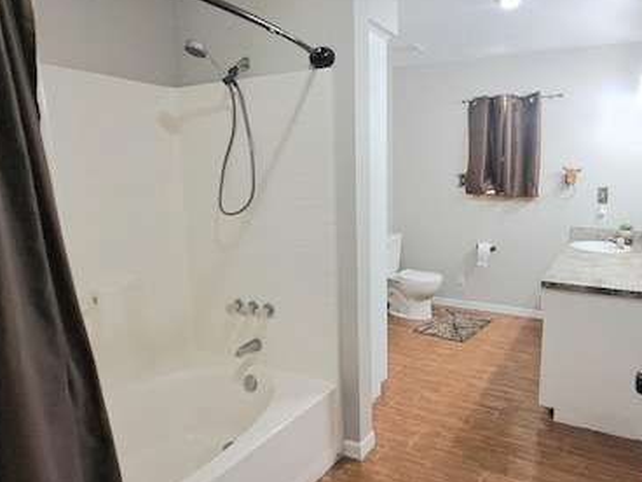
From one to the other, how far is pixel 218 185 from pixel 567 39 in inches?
109

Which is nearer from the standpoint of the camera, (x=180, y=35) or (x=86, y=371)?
(x=86, y=371)

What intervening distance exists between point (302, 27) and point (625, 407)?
2357 millimetres

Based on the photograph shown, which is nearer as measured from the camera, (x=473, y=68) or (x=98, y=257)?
(x=98, y=257)

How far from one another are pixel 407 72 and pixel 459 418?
318 centimetres

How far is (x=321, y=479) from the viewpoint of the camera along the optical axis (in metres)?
2.05

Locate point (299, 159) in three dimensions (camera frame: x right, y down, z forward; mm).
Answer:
(-78, -358, 2054)

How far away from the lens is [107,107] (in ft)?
7.07

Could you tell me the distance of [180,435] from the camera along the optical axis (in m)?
2.28

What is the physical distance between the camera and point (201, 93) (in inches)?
90.8

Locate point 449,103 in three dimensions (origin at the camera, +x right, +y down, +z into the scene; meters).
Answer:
(1.21, -1.28, 4.07)

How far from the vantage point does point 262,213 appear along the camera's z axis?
220 centimetres

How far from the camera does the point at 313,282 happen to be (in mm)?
2124

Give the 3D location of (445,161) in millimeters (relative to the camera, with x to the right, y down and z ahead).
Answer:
(1203, -758, 4180)

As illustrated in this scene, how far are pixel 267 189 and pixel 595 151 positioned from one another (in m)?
2.83

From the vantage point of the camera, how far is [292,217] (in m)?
2.13

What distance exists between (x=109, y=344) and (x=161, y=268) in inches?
16.2

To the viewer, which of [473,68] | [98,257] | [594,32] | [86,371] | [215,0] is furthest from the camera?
[473,68]

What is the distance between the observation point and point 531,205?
12.4ft

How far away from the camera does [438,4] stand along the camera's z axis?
2604mm

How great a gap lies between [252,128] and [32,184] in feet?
4.34

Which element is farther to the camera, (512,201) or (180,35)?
(512,201)

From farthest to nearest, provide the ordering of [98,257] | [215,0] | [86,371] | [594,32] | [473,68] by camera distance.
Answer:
1. [473,68]
2. [594,32]
3. [98,257]
4. [215,0]
5. [86,371]
